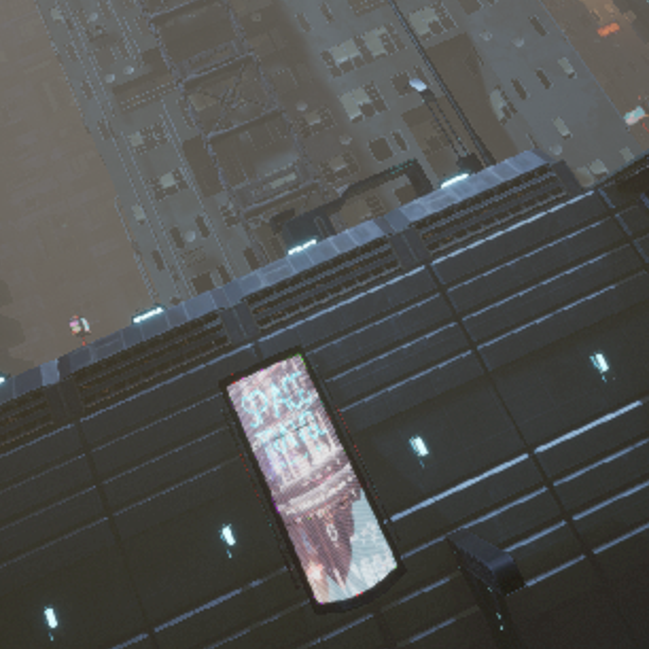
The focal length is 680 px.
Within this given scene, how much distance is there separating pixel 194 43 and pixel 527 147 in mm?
20004

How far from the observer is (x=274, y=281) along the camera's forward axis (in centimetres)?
2229

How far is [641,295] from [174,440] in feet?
48.6

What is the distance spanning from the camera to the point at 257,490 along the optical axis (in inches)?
829

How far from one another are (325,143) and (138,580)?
2470cm

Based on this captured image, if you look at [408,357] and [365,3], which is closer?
[408,357]

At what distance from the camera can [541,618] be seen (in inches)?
863

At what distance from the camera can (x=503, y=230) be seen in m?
23.3

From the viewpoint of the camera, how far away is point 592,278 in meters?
23.0

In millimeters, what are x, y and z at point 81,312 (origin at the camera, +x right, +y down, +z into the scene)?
(-24249, -1045, 65789)

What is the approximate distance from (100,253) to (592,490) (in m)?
55.3

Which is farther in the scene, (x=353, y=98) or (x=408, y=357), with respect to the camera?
(x=353, y=98)

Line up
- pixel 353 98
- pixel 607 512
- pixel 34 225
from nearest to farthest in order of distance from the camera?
pixel 607 512 → pixel 353 98 → pixel 34 225

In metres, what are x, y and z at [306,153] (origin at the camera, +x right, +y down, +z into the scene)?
(-0.93, -8.76, 34.25)

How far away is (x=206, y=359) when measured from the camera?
71.2ft

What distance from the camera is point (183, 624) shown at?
67.2 ft

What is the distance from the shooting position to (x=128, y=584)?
20588mm

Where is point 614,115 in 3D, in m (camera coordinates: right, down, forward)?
(15.62, -11.76, 39.47)

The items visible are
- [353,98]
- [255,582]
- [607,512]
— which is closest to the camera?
[255,582]

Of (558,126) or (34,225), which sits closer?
(558,126)

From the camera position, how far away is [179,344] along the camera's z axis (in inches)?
856

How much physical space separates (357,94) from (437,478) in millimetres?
23649

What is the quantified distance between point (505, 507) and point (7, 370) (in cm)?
2949
